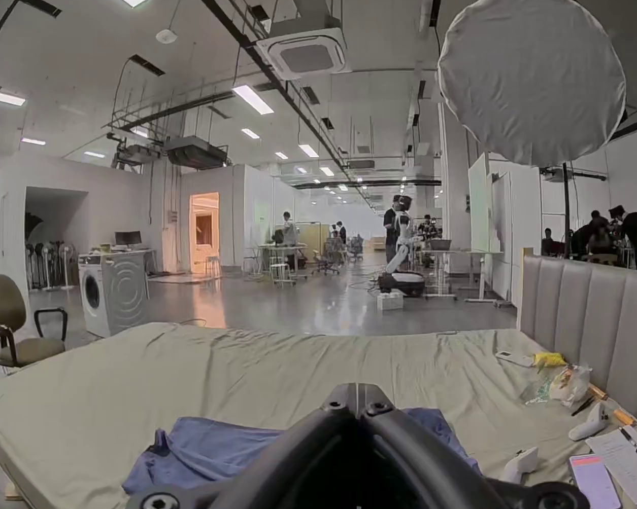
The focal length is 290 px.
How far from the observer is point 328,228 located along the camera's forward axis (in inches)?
290.69

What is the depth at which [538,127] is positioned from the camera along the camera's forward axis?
3.012ft

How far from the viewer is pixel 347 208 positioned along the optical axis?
7795 mm

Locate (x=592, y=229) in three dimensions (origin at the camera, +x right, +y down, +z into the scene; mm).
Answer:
(4861, -506, 3540)

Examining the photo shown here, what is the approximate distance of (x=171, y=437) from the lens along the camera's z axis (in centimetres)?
52.3

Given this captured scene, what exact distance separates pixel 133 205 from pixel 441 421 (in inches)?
347.15

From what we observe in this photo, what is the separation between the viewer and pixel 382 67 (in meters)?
5.90

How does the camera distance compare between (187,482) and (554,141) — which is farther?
(554,141)

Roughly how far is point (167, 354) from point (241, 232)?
22.235ft

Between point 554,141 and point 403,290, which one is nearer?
point 554,141

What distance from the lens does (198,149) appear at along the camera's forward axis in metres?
6.74

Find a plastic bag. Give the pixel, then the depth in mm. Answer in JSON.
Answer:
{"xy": [566, 384], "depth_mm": 490}

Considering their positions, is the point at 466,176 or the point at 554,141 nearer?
the point at 554,141

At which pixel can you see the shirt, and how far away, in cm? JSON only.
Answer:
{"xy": [213, 450], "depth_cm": 49.6}

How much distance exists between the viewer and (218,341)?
120.4 cm

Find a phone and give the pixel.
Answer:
(595,484)

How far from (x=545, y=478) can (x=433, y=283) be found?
445.9 centimetres

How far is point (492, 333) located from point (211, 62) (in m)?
7.38

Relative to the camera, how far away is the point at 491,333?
106.6cm

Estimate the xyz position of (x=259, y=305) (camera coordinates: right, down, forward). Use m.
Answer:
(-0.886, 0.748, 4.203)
